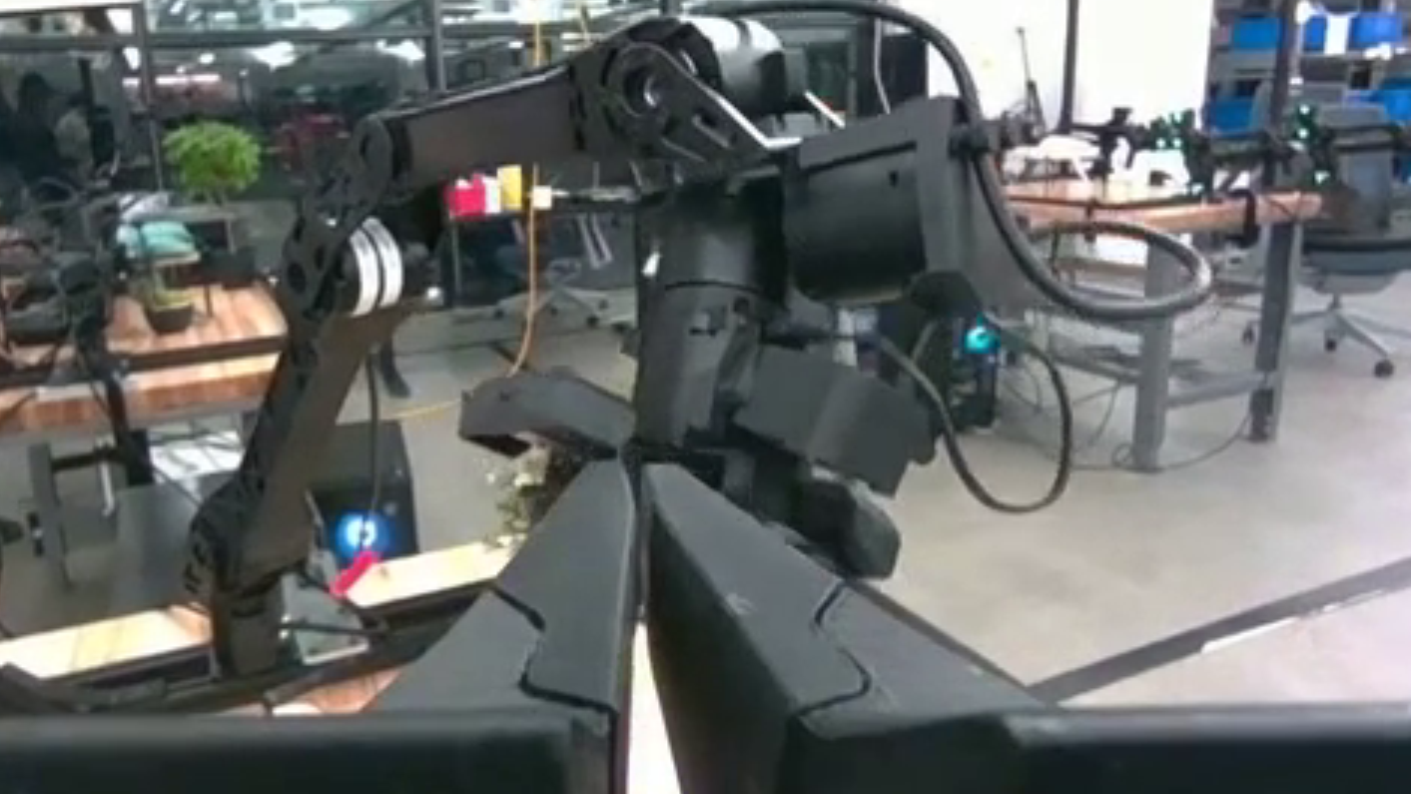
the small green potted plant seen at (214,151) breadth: 0.20 meters
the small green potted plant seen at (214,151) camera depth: 2.42 meters
